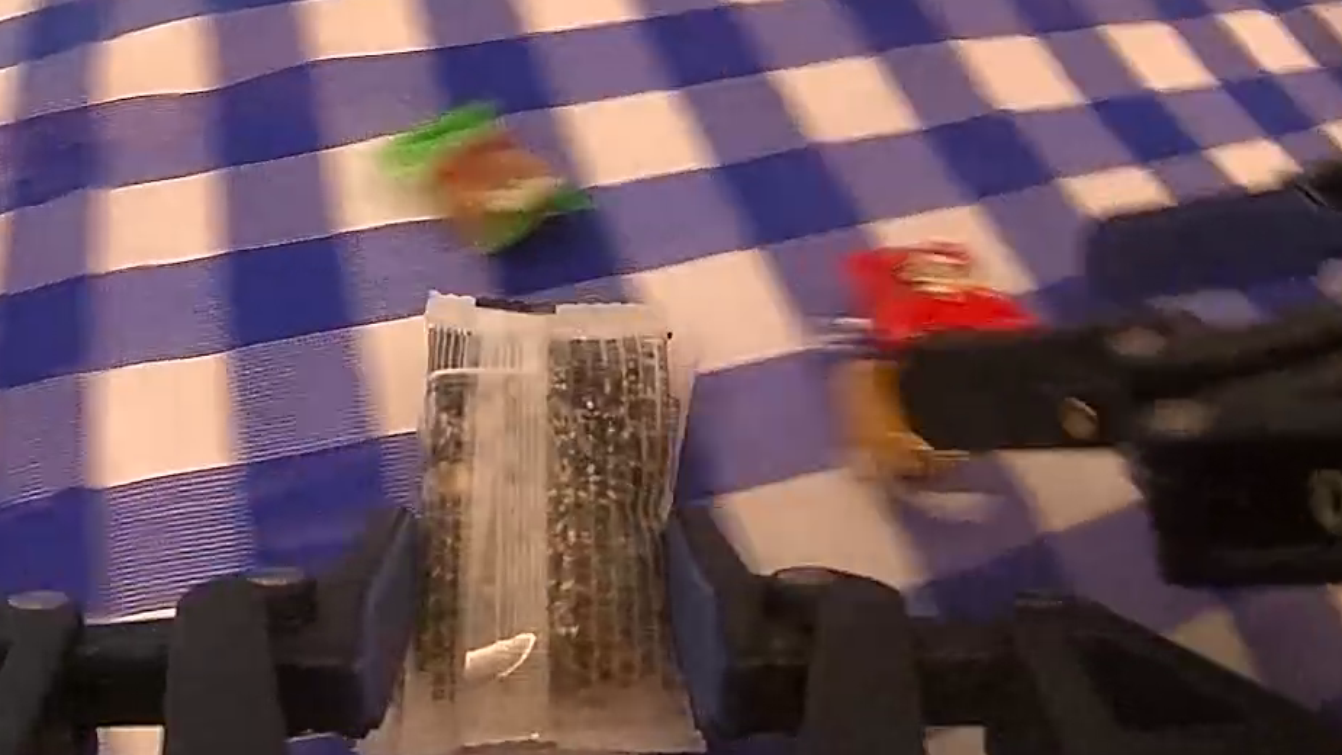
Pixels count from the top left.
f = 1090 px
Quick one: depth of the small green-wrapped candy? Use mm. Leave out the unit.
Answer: 230
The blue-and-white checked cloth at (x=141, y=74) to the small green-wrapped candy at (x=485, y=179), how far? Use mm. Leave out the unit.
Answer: 106
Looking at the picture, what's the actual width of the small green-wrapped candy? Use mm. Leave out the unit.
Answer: 25
